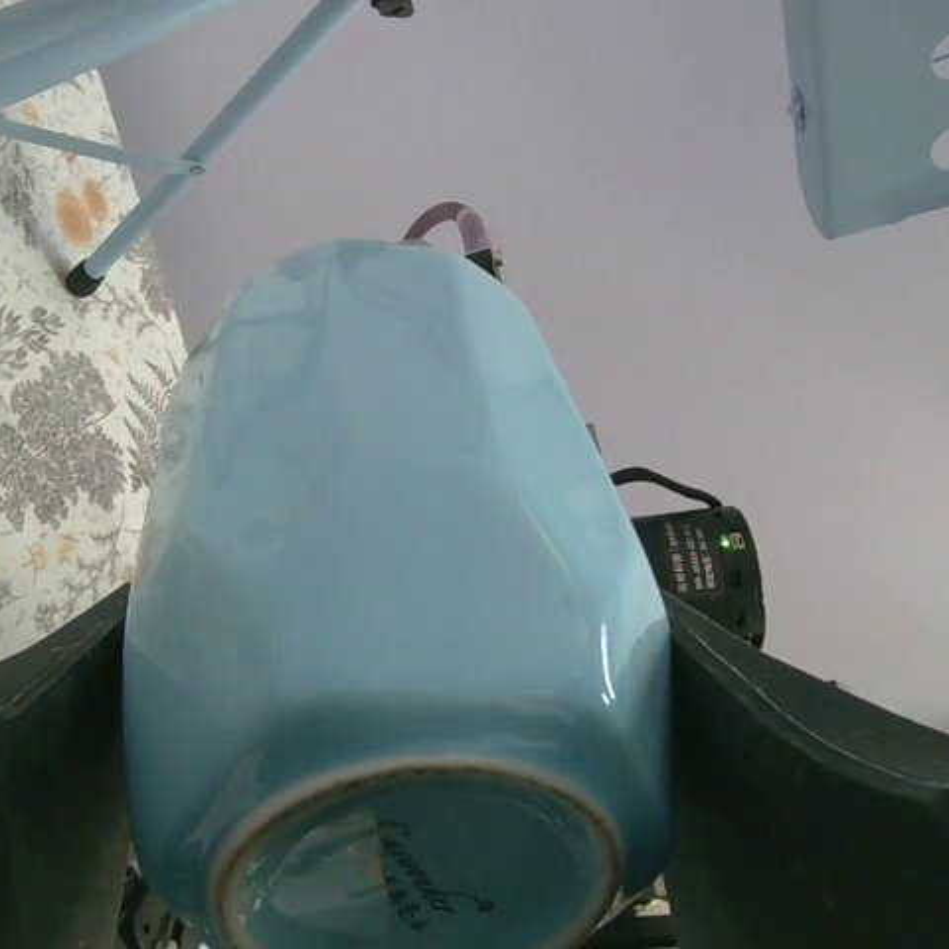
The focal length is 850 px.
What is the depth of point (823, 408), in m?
0.729
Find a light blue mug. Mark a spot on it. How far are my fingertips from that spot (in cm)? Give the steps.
Where the fingertips would meet: at (402, 591), depth ~ 14.9 cm
Light blue mug: at (396, 621), depth ~ 9.0 cm
Forward = object depth - fingertip depth = 9.0 - 14.9 = -5.9 cm
Right of the fingertips ~ 0.0 cm
Down from the fingertips ~ -0.4 cm
Distance = sqrt(forward**2 + right**2 + down**2) = sqrt((-5.9)**2 + 0.0**2 + (-0.4)**2) = 5.9 cm
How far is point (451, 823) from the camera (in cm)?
8.9
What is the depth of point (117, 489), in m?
0.569
